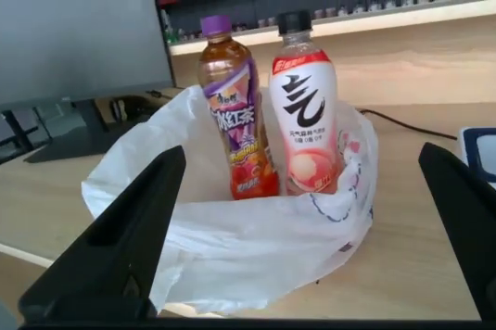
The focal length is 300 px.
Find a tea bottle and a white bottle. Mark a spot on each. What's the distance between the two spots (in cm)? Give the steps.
Tea bottle: at (235, 120), depth ≈ 33.0 cm
White bottle: at (306, 110), depth ≈ 28.4 cm
Gap in the image plane ≈ 7.4 cm
Depth gap = 33.0 − 28.4 = 4.6 cm
Straight-line distance = √(gap in the image plane² + depth gap²) = √(7.4² + 4.6²) = 8.7 cm
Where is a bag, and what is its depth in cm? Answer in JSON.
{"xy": [256, 250], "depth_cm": 22.8}
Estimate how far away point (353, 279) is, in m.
0.271
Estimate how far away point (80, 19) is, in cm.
63.8
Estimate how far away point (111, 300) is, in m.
0.061
